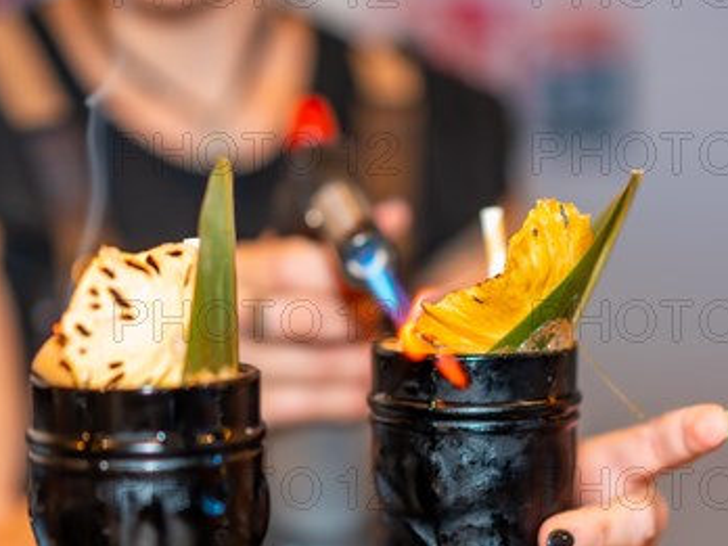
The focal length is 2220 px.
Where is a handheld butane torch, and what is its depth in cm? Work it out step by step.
Location: (339, 210)
Edge pixels: (298, 107), (398, 327)
Size in the image = √((398 - 298)² + (327 - 107)²) = 242 px
Actual size ≈ 10.5 cm
Depth = focal length × actual size / size in the image = 2220 × 10.5 / 242 = 96.3 cm
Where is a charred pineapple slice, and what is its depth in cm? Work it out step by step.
Location: (124, 321)
Edge pixels: (59, 385), (197, 249)
Size in the image = √((197 - 59)² + (385 - 249)²) = 194 px
Actual size ≈ 6.2 cm
Depth = focal length × actual size / size in the image = 2220 × 6.2 / 194 = 70.9 cm
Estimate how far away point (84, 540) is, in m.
0.704
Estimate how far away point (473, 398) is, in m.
0.754
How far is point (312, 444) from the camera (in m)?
1.165
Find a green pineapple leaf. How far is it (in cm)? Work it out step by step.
Location: (214, 285)
Edge pixels: (210, 379), (222, 160)
Size in the image = √((222 - 210)² + (379 - 160)²) = 219 px
Actual size ≈ 7.0 cm
Depth = focal length × actual size / size in the image = 2220 × 7.0 / 219 = 71.0 cm
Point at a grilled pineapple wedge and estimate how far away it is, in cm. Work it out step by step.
Location: (513, 285)
Edge pixels: (436, 348), (586, 216)
Size in the image = √((586 - 436)² + (348 - 216)²) = 200 px
Actual size ≈ 6.8 cm
Depth = focal length × actual size / size in the image = 2220 × 6.8 / 200 = 75.5 cm
